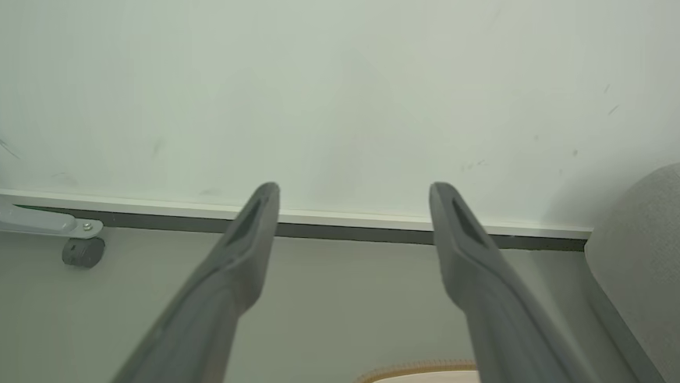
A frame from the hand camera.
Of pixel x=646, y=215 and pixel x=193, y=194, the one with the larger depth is pixel x=193, y=194.
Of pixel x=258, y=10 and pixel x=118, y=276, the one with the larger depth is pixel x=118, y=276.
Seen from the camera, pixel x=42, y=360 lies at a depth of 53 cm.
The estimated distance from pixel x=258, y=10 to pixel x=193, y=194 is 35 cm.
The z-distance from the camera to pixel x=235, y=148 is 65 cm.
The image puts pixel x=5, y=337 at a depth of 54 cm.
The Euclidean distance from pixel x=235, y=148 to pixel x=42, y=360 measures 41 cm.
